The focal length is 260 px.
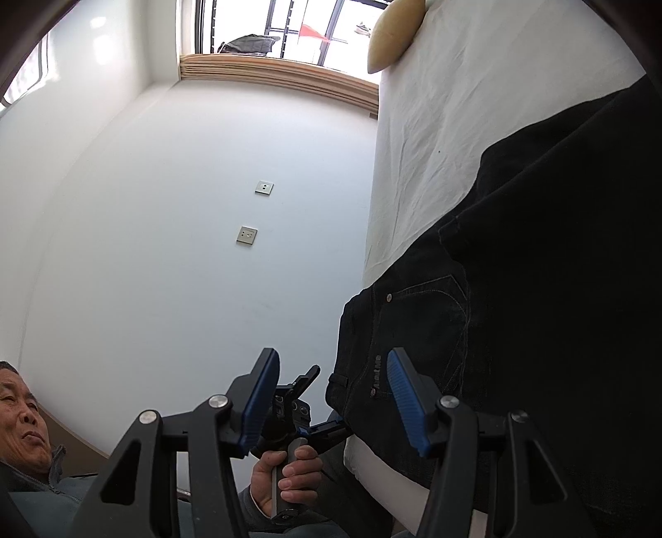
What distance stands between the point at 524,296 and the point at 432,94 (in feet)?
1.327

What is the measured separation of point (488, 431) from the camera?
6.0 centimetres

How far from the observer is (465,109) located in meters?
0.232

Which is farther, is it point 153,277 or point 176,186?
point 176,186

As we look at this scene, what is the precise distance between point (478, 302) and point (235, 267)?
1112 millimetres

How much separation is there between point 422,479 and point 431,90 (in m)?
0.553

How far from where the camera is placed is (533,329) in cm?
11.5

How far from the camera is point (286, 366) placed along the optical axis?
103.0 cm

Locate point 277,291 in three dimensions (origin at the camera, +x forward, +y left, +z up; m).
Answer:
(1.135, 0.246, -0.023)

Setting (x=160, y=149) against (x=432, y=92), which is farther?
(x=160, y=149)

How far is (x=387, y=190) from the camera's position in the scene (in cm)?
45.2

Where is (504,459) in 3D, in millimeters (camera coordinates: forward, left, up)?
(49, -51, -51)

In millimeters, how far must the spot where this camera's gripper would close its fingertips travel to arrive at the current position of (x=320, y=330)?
1007

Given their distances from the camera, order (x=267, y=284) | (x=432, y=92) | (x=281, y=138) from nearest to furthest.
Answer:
(x=432, y=92) < (x=267, y=284) < (x=281, y=138)

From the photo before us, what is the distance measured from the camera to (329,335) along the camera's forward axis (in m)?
1.127

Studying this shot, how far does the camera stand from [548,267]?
0.111 m

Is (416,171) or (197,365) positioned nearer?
(416,171)

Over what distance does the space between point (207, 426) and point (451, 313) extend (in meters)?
0.194

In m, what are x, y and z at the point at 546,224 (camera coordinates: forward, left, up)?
(0.111, -0.132, 0.038)

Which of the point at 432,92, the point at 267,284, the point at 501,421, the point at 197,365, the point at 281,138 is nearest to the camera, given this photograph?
the point at 501,421

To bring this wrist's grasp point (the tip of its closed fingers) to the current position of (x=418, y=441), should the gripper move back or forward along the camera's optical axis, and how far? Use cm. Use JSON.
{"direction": "back", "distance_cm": 6.1}

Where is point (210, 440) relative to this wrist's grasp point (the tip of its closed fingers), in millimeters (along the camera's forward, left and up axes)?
(-72, 36, -8)

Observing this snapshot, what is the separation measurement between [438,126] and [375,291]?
26.6cm

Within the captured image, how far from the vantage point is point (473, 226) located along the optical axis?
0.152 meters

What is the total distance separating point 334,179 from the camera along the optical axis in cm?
148.3

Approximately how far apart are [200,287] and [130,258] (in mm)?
445

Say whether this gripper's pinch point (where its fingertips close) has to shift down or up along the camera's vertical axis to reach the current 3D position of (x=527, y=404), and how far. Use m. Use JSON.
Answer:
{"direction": "down", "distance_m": 0.031}
